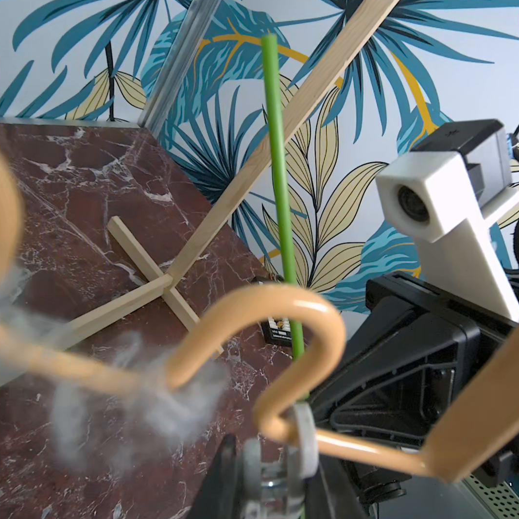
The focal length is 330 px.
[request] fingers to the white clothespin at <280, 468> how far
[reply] 0.014 metres
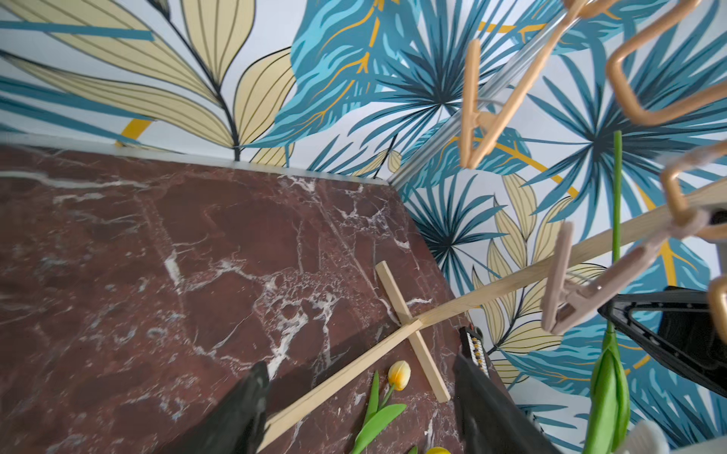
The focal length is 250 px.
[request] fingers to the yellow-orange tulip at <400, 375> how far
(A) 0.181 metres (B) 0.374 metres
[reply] B
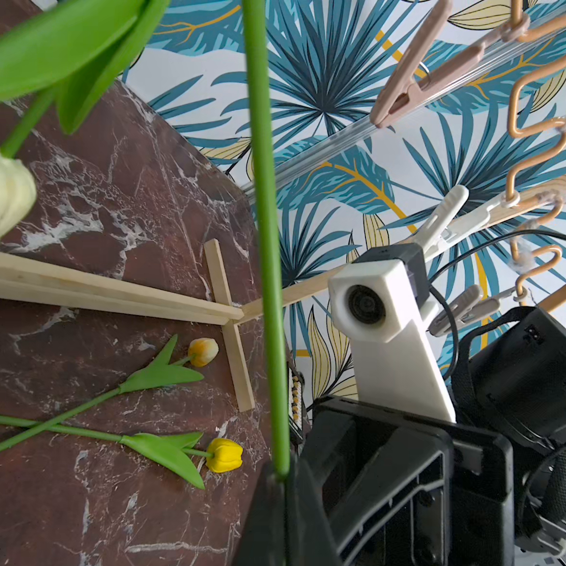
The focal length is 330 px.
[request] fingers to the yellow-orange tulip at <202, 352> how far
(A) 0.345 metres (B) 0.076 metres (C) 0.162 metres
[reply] A
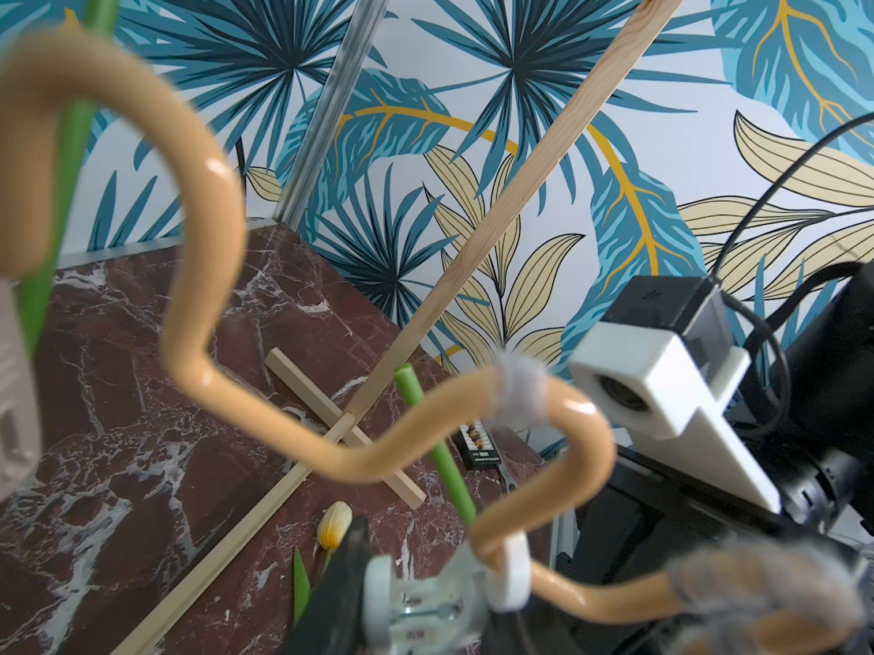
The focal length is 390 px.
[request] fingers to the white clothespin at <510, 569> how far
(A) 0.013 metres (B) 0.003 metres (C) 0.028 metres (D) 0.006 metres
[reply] C
